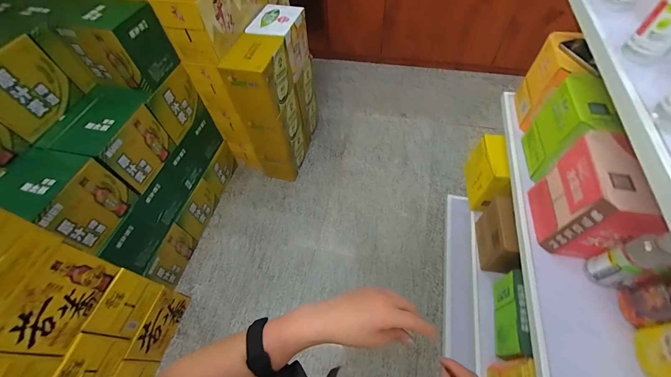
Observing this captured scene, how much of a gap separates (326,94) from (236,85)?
1.101m

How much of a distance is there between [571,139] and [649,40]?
0.235 meters

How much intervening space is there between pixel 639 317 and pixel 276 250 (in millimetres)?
1388

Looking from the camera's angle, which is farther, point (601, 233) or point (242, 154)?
point (242, 154)

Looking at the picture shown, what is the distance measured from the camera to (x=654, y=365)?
53.7 cm

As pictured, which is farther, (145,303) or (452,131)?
(452,131)

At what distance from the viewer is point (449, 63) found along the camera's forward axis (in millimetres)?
2384

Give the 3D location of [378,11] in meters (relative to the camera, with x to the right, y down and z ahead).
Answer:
(0.329, -1.358, 2.168)

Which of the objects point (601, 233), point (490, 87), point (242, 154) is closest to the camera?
point (601, 233)

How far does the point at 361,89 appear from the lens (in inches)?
88.33

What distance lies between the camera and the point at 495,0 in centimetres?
197.5

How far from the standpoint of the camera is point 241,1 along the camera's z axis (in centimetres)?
132.0

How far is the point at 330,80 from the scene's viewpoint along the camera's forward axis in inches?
93.32

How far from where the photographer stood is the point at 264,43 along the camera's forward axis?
1.283m

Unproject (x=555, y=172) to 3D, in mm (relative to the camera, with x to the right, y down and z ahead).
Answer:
(542, -41, 696)

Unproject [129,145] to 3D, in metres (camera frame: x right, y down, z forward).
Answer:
(-0.791, -0.164, 1.083)

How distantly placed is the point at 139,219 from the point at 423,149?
66.36 inches

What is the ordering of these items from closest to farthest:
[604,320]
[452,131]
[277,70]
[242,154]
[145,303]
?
[604,320] → [145,303] → [277,70] → [242,154] → [452,131]

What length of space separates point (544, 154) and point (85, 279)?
1.423m

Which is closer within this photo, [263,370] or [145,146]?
[263,370]

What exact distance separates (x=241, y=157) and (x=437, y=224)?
127.8 cm

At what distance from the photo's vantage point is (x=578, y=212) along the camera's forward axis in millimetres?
600

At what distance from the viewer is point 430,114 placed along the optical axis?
2.133 m
